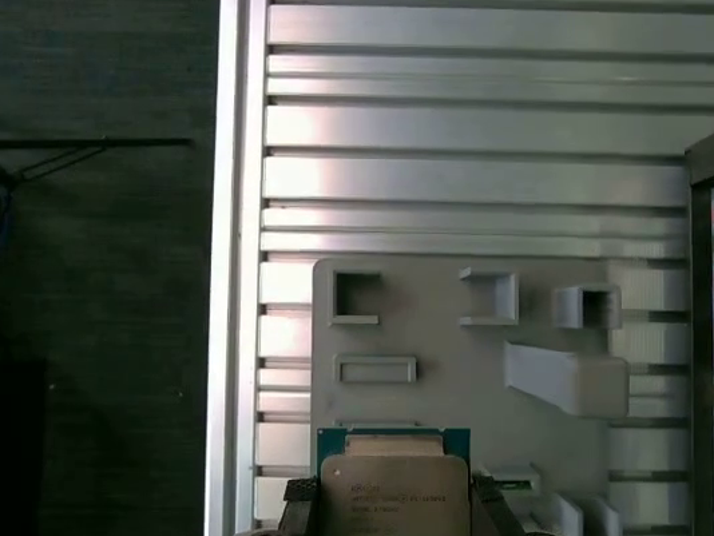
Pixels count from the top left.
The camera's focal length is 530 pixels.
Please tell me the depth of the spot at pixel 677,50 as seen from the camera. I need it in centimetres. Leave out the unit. 41.2
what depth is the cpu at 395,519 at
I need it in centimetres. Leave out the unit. 14.7
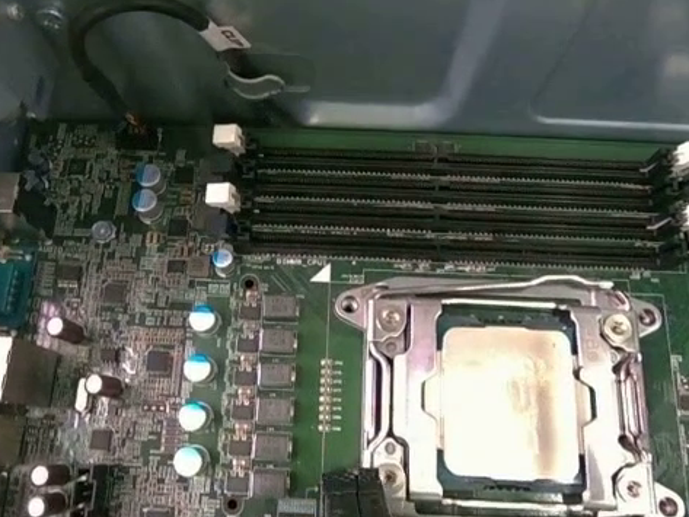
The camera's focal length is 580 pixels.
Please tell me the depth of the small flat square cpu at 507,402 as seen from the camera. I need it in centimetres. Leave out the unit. 16.8
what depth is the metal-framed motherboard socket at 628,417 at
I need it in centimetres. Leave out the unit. 17.1
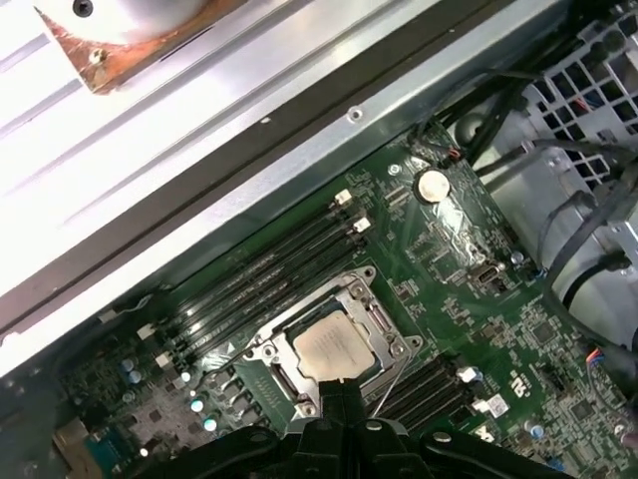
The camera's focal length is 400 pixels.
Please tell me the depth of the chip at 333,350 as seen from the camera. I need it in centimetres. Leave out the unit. 25.1
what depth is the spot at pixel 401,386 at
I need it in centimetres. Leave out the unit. 25.6
